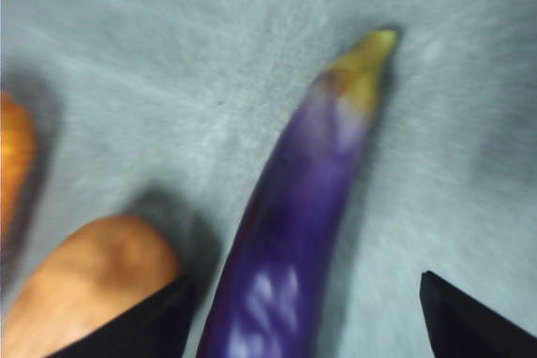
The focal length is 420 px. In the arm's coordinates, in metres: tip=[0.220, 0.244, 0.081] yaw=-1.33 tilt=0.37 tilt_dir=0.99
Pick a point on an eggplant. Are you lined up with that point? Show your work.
Eggplant: pixel (295, 244)
Going straight down, the gripper lands at: (328, 262)
Error right in the picture ~ -0.011 m
Error up in the picture ~ 0.007 m
Picture right, in the arm's axes = (cos(yaw), sin(yaw)) = (cos(-1.33), sin(-1.33)) = (0.238, -0.971)
Picture up, in the arm's axes = (-sin(yaw), cos(yaw)) = (0.971, 0.238)
Move = error right * picture right + error up * picture up = -0.011 * (0.238, -0.971) + 0.007 * (0.971, 0.238) = (0.004, 0.012) m
New position = tip + move = (0.220, 0.244) + (0.004, 0.012) = (0.224, 0.256) m
Length of the move = sqrt(0.004**2 + 0.012**2) = 0.013 m
Lined up (within 0.02 m)? 0.013 < 0.02, so yes
